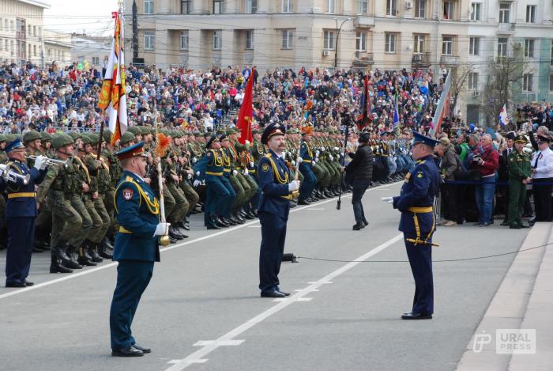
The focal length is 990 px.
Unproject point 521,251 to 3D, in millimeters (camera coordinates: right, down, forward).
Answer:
(3885, 1051, 15719)

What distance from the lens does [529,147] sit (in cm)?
2089

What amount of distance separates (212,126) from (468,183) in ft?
68.7

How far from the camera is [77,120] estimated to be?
37750 mm

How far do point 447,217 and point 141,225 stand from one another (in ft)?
44.4

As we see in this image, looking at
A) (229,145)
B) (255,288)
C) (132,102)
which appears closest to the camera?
(255,288)

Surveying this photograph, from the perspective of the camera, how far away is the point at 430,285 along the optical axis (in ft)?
33.9

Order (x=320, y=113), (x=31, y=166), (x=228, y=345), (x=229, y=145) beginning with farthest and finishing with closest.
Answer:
1. (x=320, y=113)
2. (x=229, y=145)
3. (x=31, y=166)
4. (x=228, y=345)

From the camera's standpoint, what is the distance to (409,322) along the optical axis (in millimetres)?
10133

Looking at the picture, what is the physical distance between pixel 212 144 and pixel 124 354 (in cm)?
1225

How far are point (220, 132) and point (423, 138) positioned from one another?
1134cm

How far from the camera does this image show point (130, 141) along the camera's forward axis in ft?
51.2

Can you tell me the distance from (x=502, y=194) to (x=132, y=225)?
48.8 ft

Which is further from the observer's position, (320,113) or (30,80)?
(320,113)

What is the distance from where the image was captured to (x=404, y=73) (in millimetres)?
63500

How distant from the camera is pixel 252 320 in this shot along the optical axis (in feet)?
33.7

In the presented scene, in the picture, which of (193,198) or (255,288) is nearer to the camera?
(255,288)

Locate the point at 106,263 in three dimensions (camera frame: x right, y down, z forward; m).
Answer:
(-2.62, 1.19, 15.27)

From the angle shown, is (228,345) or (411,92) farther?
(411,92)

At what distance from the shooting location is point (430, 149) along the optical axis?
34.9ft

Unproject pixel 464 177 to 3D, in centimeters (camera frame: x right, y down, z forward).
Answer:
(398, -17, 2108)

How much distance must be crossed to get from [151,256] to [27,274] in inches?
190

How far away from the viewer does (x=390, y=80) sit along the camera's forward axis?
60.7 meters
